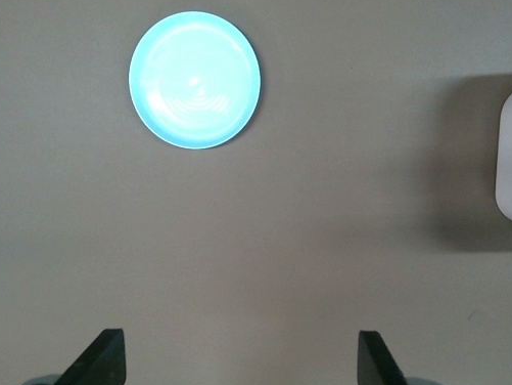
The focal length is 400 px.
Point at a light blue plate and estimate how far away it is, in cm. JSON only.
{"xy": [193, 71], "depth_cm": 56.0}
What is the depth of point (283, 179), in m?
0.59
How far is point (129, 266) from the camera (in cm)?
62.5
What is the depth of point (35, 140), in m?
0.59
